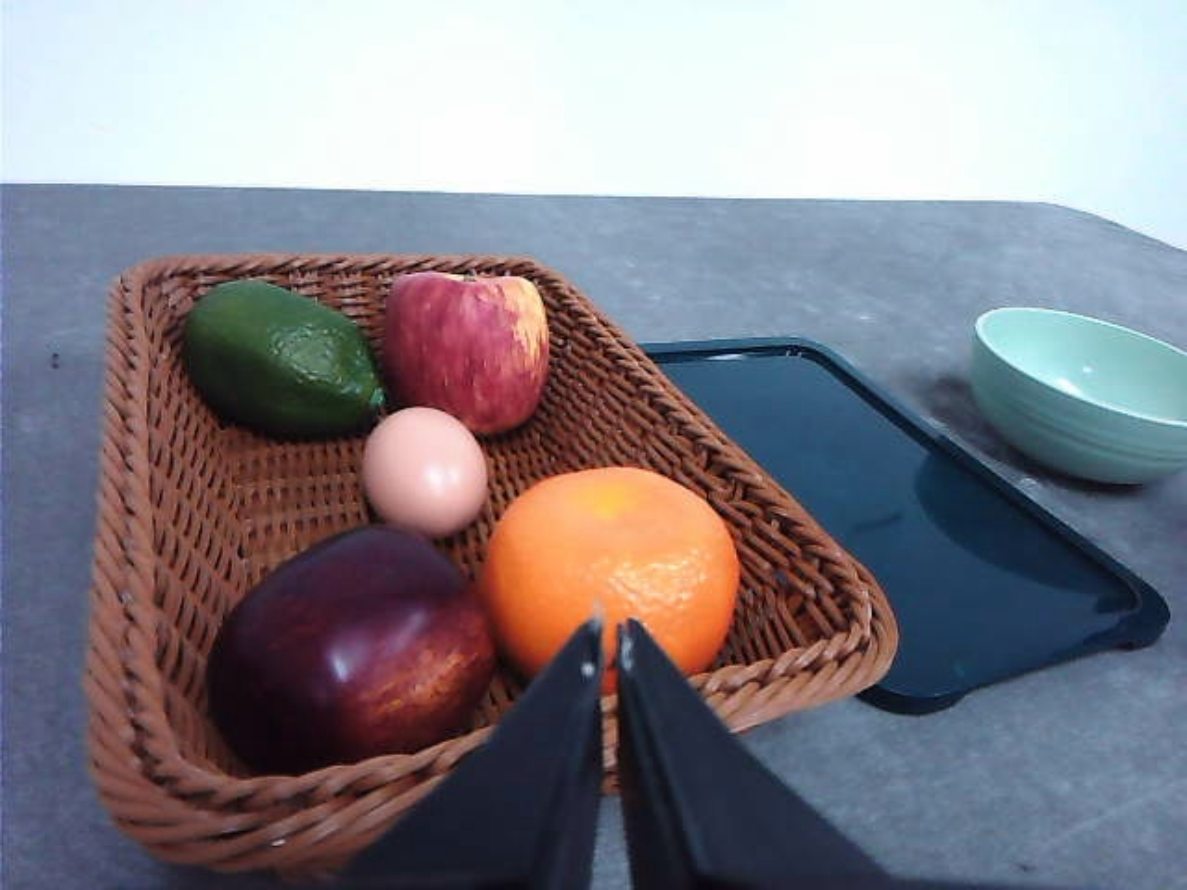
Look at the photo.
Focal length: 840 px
Prompt: Roughly how long would you say the avocado is? Roughly is fine.
Response: roughly 8cm

Prompt: I'm about to grab the avocado. How wide is it? Roughly is fine.
Response: roughly 6cm

Prompt: From where the camera stands, is the egg or the red apple seen at <466, 345> closer?
Response: the egg

Prompt: What's the distance to the avocado from the camera position? Roughly is fine.
Response: roughly 33cm

